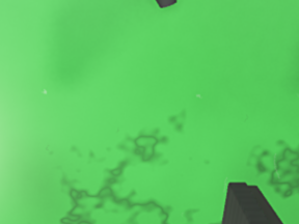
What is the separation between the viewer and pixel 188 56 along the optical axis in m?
0.19

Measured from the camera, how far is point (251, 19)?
18.3 centimetres

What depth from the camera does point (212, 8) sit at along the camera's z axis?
0.590 ft

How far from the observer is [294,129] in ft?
0.67

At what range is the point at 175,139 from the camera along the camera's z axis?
199 mm
